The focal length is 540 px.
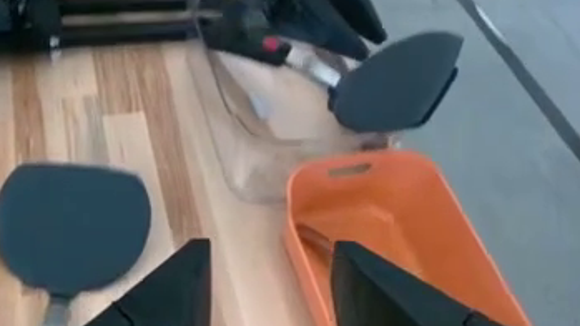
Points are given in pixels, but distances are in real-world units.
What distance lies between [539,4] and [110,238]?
2.637 m

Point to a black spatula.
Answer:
[398,79]

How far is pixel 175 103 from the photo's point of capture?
22.78 inches

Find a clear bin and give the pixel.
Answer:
[248,142]

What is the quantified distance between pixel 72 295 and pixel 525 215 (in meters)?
1.658

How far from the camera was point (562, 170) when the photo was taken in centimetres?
197.9

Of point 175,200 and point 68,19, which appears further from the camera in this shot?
point 68,19

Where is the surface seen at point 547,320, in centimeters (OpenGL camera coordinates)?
(70.6, -43.6, -158.9)

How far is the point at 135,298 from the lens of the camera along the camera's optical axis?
2.94 inches

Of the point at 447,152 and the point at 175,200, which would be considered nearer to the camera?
the point at 175,200

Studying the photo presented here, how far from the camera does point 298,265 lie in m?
0.472

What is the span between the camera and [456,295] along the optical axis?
0.483 meters

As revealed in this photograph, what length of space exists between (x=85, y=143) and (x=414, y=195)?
1.050ft

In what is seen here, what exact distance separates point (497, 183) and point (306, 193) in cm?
151.8

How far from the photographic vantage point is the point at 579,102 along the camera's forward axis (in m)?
2.235

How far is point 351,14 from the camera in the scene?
0.432m

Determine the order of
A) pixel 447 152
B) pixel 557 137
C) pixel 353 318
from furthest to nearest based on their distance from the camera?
pixel 557 137
pixel 447 152
pixel 353 318

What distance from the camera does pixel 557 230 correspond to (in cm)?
180.5

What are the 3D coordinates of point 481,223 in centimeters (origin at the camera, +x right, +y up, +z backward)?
(57.8, -18.7, -174.3)
